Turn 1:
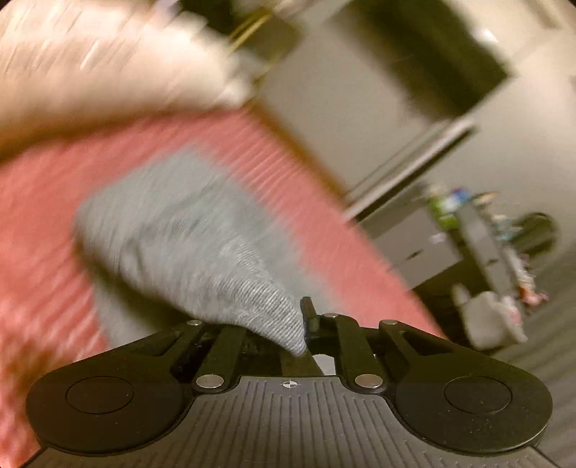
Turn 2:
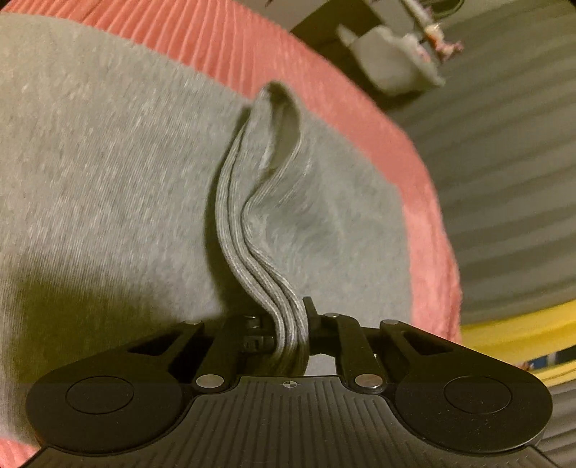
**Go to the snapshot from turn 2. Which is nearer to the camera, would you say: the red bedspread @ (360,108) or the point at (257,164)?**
the point at (257,164)

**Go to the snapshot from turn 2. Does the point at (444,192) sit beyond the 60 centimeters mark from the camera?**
yes

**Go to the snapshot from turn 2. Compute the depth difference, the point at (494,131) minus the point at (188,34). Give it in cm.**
74 centimeters

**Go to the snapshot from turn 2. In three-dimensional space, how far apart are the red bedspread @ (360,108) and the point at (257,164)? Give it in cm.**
35 centimeters

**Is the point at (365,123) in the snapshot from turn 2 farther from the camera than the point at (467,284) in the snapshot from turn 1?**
no

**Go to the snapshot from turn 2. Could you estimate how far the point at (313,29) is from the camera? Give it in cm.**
102 centimeters

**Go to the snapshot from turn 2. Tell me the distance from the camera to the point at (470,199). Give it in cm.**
101 centimeters

